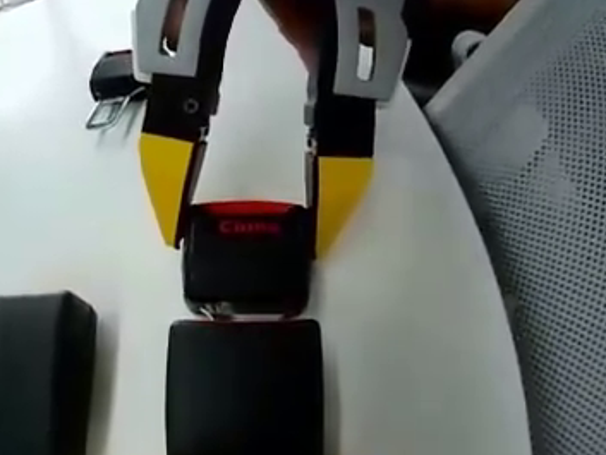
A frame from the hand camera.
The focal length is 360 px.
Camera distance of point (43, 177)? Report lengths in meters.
0.176 m.
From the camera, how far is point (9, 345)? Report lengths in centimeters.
9.6 cm.
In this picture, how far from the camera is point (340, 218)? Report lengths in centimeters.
14.3 cm.
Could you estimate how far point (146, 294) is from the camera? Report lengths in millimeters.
145 mm.
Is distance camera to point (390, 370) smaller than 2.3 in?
No.
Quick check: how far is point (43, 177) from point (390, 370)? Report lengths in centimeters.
21.3 cm.
